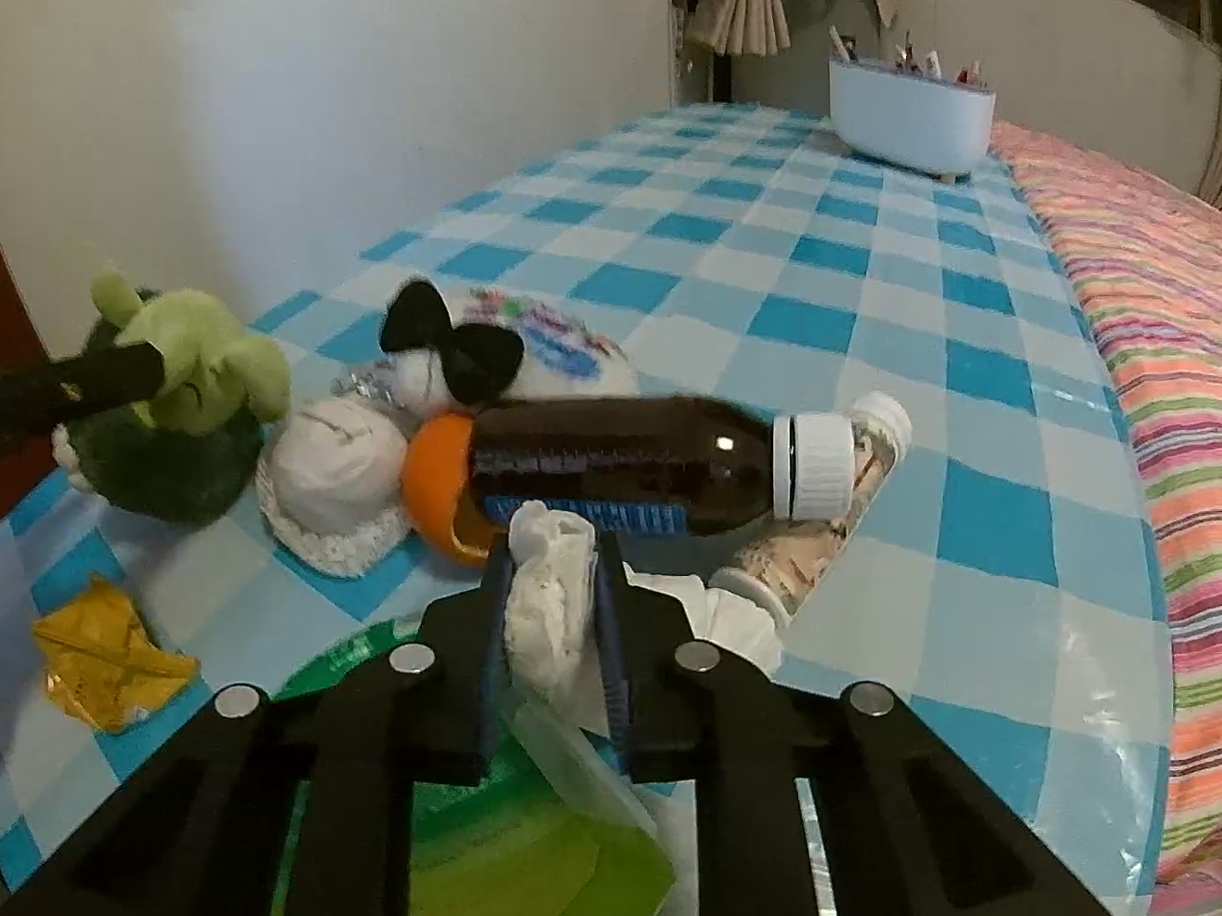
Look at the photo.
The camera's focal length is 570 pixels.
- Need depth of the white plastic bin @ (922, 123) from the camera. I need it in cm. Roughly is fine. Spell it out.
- forty-seven centimetres
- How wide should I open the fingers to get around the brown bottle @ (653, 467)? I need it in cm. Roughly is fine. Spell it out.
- four centimetres
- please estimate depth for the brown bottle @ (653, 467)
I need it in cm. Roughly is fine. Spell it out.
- fifteen centimetres
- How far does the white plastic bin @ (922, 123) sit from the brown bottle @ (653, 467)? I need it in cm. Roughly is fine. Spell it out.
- fifty-nine centimetres
